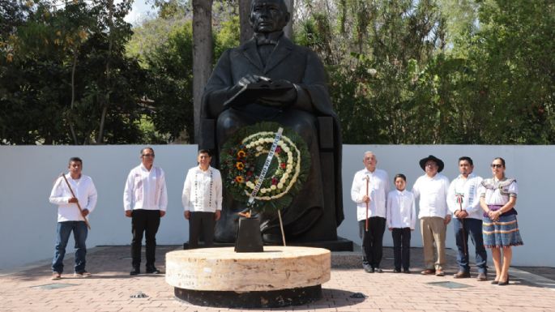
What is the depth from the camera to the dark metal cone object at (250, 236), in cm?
661.7
